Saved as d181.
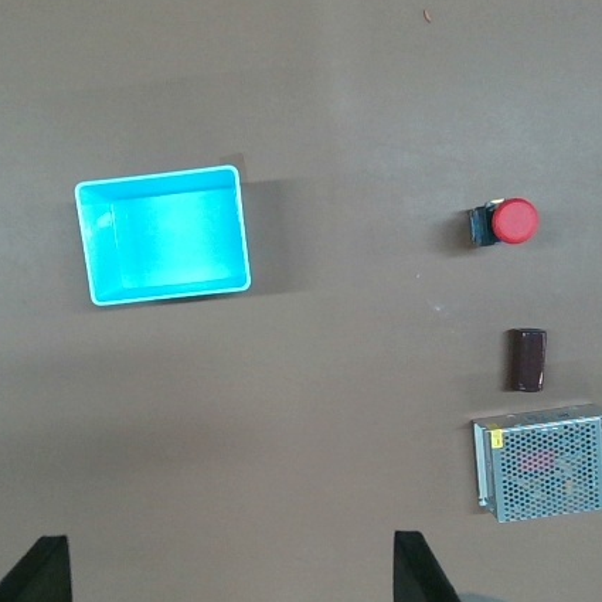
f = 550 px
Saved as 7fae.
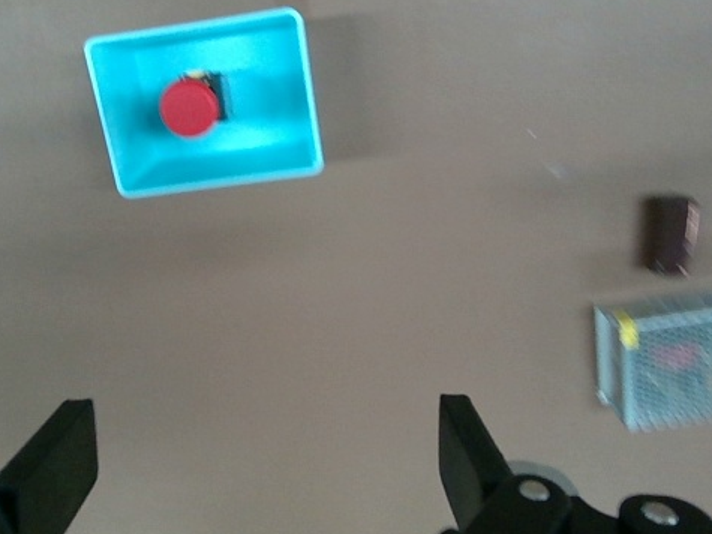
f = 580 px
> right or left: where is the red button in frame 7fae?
left
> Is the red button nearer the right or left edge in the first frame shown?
right
